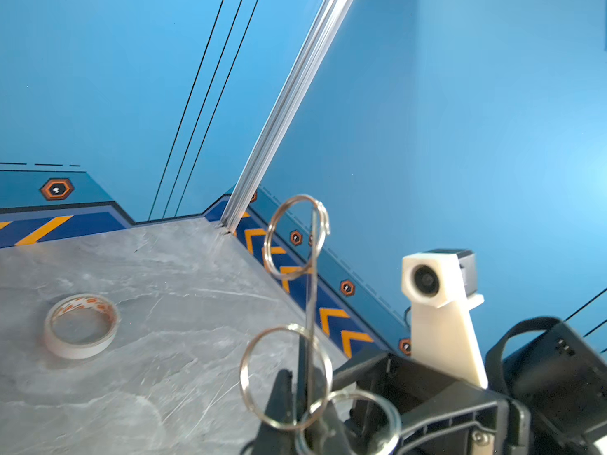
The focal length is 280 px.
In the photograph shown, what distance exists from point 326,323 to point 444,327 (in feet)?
2.11

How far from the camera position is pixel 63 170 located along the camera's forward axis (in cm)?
45.5

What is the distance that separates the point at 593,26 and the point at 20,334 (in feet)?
3.24

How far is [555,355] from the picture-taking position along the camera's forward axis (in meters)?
0.20

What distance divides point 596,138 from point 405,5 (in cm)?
42.8

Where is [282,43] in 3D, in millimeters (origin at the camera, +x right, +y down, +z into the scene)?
(-50, -399, 643)

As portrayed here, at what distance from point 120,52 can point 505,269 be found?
2.584 feet

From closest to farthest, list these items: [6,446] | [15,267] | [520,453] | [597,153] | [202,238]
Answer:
[520,453], [6,446], [15,267], [597,153], [202,238]

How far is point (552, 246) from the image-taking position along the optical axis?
1.759 feet

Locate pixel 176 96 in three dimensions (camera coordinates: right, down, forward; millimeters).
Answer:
(-244, -235, 530)

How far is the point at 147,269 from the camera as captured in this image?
0.58 m

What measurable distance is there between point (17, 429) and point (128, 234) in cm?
37.4

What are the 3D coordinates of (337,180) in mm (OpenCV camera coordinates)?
(88, -116, 729)

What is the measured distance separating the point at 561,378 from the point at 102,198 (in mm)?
686

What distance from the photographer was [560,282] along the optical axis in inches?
21.26

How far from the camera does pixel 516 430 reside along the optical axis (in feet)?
0.50

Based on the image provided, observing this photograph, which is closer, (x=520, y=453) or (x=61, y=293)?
(x=520, y=453)

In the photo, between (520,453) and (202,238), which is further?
(202,238)

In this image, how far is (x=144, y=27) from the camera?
0.42 m

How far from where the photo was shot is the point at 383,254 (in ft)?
2.30

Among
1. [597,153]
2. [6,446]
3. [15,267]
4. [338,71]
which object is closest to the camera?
[6,446]

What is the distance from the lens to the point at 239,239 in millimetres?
919
